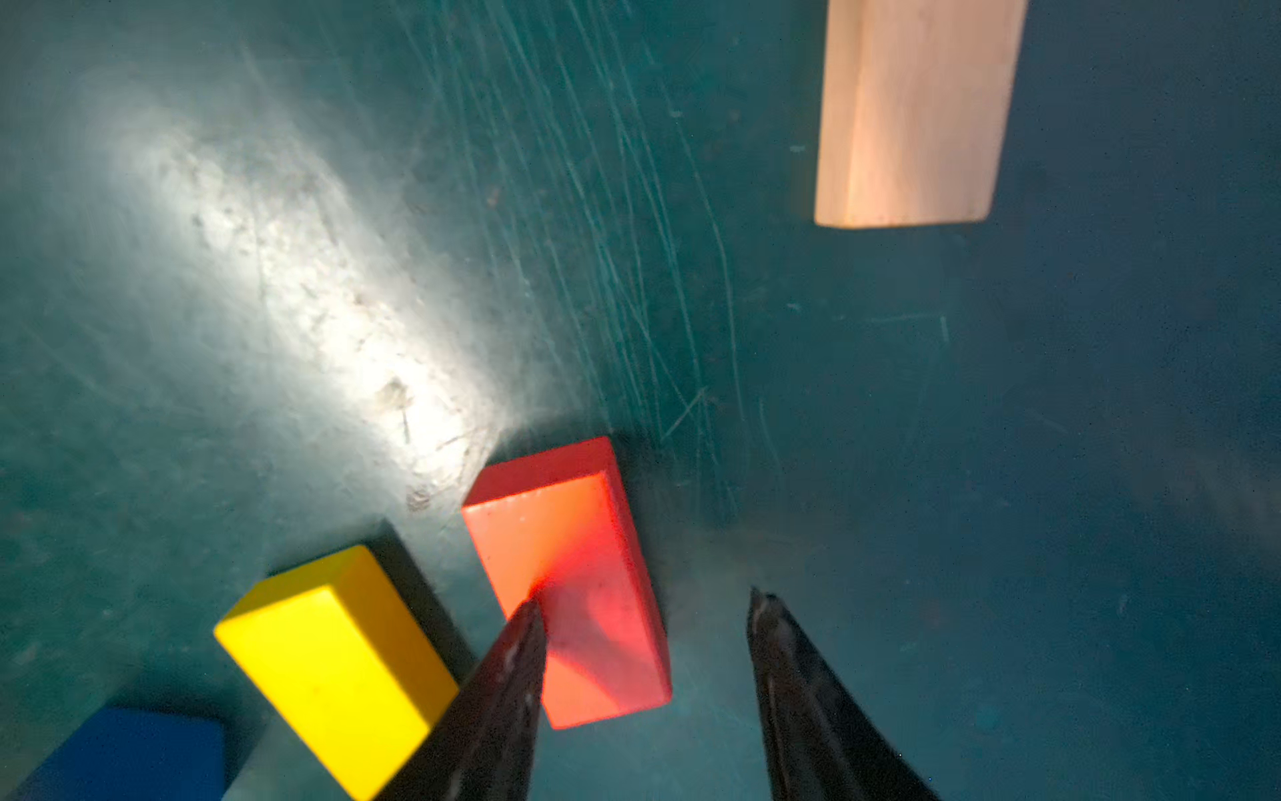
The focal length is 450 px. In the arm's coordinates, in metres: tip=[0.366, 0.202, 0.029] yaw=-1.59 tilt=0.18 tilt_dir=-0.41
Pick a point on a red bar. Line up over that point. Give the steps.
Red bar: pixel (568, 575)
Where the gripper would land: (656, 624)
Offset right in the image ≈ -0.018 m
Offset up in the image ≈ 0.013 m
Image right, in the arm's axes = (cos(yaw), sin(yaw)) = (cos(-1.59), sin(-1.59)) = (-0.019, -1.000)
Image up, in the arm's axes = (-sin(yaw), cos(yaw)) = (1.000, -0.019)
Move = offset right · image right + offset up · image up = -0.018 · (-0.019, -1.000) + 0.013 · (1.000, -0.019) = (0.013, 0.018) m
Goal = tip + move = (0.366, 0.202) + (0.013, 0.018) = (0.379, 0.220) m
Distance to move = √(0.013² + 0.018²) = 0.022 m
Lined up before the move (within 0.02 m)? 0.022 ≥ 0.02, so no
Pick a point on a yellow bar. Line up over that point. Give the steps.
Yellow bar: pixel (331, 659)
Where the gripper would land: (656, 624)
Offset right in the image ≈ -0.073 m
Offset up in the image ≈ -0.007 m
Image right, in the arm's axes = (cos(yaw), sin(yaw)) = (cos(-1.59), sin(-1.59)) = (-0.019, -1.000)
Image up, in the arm's axes = (-sin(yaw), cos(yaw)) = (1.000, -0.019)
Move = offset right · image right + offset up · image up = -0.073 · (-0.019, -1.000) + (-0.007) · (1.000, -0.019) = (-0.006, 0.073) m
Goal = tip + move = (0.366, 0.202) + (-0.006, 0.073) = (0.360, 0.275) m
Distance to move = √((-0.006)² + 0.073²) = 0.073 m
Lined up before the move (within 0.02 m)? 0.073 ≥ 0.02, so no
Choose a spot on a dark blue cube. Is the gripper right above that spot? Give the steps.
Dark blue cube: pixel (131, 752)
Where the gripper would land: (656, 624)
Offset right in the image ≈ -0.130 m
Offset up in the image ≈ -0.038 m
Image right, in the arm's axes = (cos(yaw), sin(yaw)) = (cos(-1.59), sin(-1.59)) = (-0.019, -1.000)
Image up, in the arm's axes = (-sin(yaw), cos(yaw)) = (1.000, -0.019)
Move = offset right · image right + offset up · image up = -0.130 · (-0.019, -1.000) + (-0.038) · (1.000, -0.019) = (-0.036, 0.131) m
Goal = tip + move = (0.366, 0.202) + (-0.036, 0.131) = (0.330, 0.333) m
Distance to move = √((-0.036)² + 0.131²) = 0.136 m
Lined up (within 0.02 m)? 0.136 ≥ 0.02, so no
